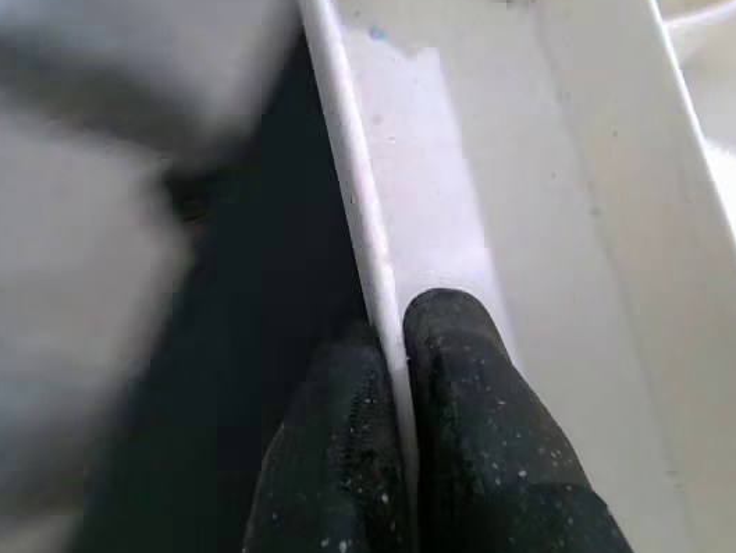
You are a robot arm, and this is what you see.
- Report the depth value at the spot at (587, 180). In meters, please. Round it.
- 0.16 m.
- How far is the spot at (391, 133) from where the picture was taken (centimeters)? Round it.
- 15 cm.
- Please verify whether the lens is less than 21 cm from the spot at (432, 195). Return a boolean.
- True
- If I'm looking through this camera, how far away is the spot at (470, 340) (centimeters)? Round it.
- 8 cm.
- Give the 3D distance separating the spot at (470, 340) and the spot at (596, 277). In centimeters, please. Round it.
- 9 cm.
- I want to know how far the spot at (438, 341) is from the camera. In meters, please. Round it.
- 0.07 m.
